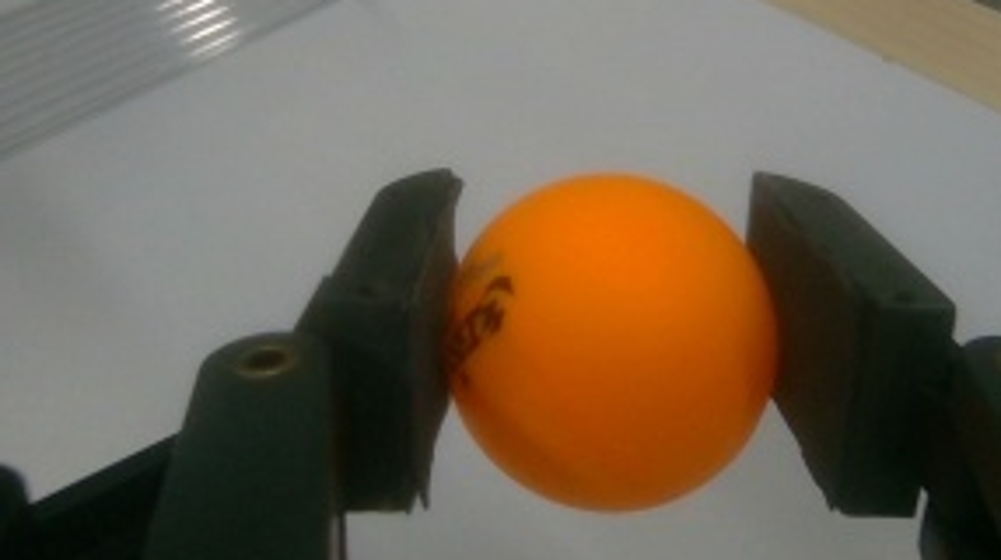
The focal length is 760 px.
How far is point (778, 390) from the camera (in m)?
0.086
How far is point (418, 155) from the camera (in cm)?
26.6
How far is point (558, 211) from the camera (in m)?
0.083
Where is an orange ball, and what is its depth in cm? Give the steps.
Position in the image: (610, 337)
Edges: (610, 176), (610, 509)
Size in the image = 509 - 176 = 333 px
Real size ≈ 3.5 cm
Distance = focal length × real size / size in the image = 760 × 3.5 / 333 = 8.0 cm
